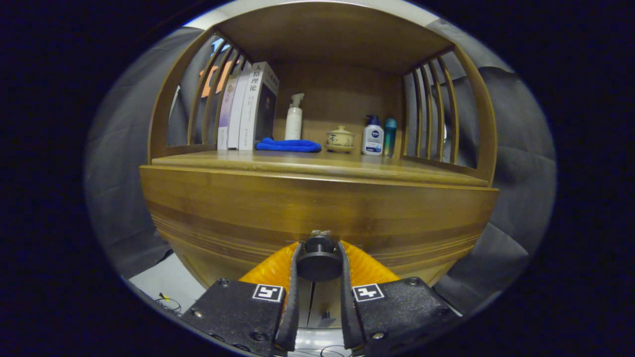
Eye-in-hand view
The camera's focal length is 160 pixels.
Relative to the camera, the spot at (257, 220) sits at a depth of 5.6 in.
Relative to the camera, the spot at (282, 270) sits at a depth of 3.5 in.
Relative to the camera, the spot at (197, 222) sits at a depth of 5.6 in.
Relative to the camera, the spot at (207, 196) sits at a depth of 5.4 in.
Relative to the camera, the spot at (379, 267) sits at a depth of 3.5 in.
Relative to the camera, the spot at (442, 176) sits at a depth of 6.0 in.
